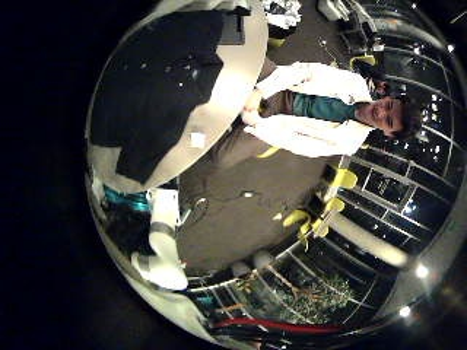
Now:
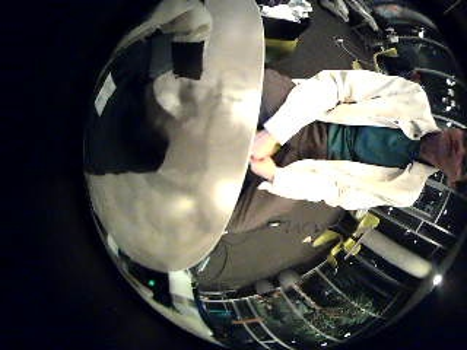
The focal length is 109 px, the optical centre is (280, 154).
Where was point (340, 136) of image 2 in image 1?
[302, 101]
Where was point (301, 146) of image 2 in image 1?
[276, 107]
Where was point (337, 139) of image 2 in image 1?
[300, 103]
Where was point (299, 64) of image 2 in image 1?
[283, 57]
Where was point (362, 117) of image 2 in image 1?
[317, 90]
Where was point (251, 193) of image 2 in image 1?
[238, 133]
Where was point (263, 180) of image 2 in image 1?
[248, 125]
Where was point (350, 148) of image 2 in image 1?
[308, 109]
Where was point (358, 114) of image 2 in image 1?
[314, 88]
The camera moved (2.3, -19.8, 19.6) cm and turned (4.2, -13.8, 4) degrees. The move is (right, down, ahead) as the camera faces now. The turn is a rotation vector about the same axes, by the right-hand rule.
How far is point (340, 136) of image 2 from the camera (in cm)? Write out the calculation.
In image 1: (302, 101)
Lens distortion: too large to triangulate
Depth by eye ≈ 36.1 cm
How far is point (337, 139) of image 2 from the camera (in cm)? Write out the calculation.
In image 1: (300, 103)
Lens distortion: too large to triangulate
Depth by eye ≈ 36.2 cm
